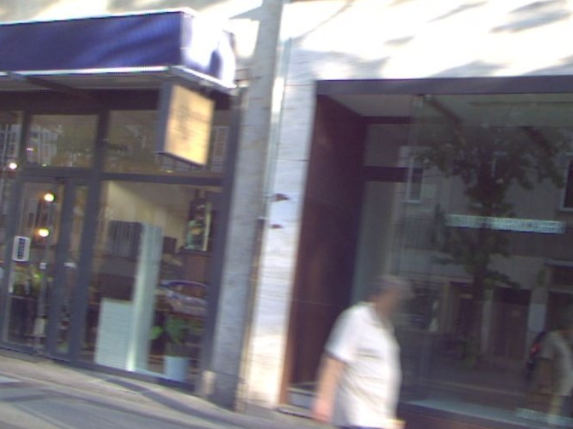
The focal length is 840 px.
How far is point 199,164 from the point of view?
913 centimetres

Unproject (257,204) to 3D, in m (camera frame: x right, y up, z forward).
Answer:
(-0.33, 0.10, 9.49)

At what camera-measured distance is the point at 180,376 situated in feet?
33.6

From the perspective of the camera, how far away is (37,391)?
9.25 meters

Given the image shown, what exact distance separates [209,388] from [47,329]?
2880mm

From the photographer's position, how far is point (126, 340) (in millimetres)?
10461

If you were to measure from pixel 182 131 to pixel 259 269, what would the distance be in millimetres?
1646

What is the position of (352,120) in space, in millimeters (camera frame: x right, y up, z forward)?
(762, 1035, 9954)

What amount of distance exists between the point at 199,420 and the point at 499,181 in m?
7.56

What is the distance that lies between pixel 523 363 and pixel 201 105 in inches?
176

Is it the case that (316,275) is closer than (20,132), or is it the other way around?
(316,275)

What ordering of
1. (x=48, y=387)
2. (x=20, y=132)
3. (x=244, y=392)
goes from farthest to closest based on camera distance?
1. (x=20, y=132)
2. (x=48, y=387)
3. (x=244, y=392)

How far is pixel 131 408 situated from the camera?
29.0 feet

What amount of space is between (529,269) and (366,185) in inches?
307

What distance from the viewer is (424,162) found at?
1303 centimetres

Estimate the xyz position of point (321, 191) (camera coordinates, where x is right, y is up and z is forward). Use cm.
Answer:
(39, 24, 940)

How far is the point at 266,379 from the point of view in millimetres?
8905

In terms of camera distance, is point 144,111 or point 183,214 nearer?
point 144,111

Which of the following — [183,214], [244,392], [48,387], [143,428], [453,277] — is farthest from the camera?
[183,214]

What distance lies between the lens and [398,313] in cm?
530

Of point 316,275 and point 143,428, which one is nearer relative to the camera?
point 143,428

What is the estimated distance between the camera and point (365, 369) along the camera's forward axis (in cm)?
521

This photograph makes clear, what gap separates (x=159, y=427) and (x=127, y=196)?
1119cm
